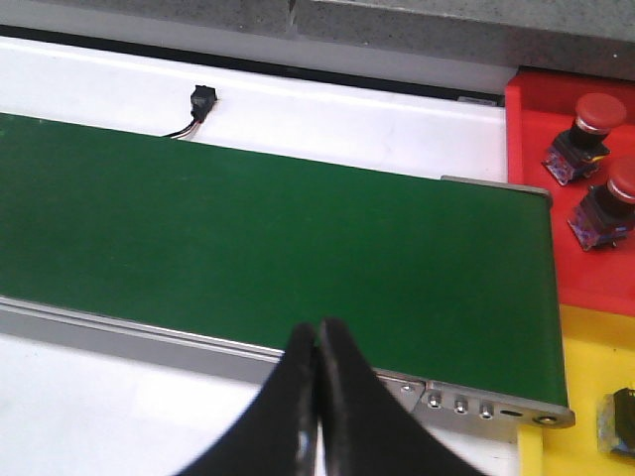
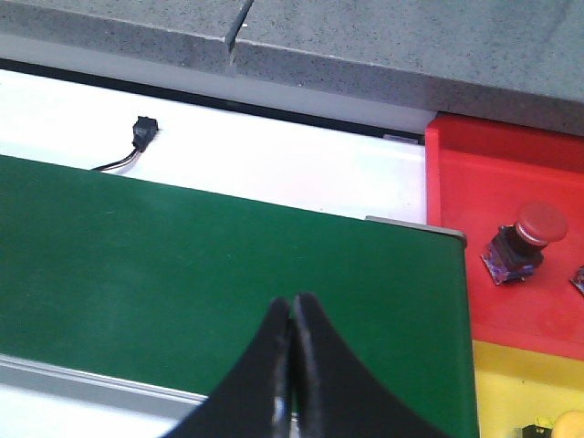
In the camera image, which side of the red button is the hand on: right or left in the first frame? left
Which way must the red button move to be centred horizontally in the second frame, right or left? left
